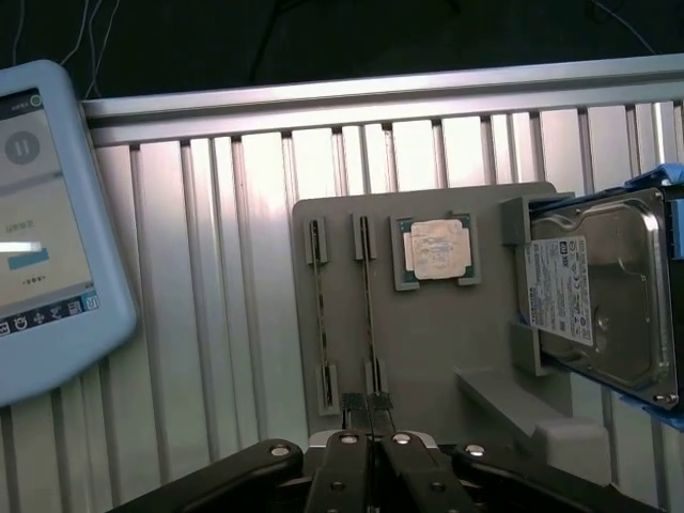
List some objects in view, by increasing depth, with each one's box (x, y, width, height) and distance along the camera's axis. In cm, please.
1. silver hard drive: [517, 188, 162, 221]; 21.0 cm
2. light blue tablet: [0, 61, 137, 345]; 29.2 cm
3. computer processor chip: [399, 214, 76, 68]; 31.2 cm

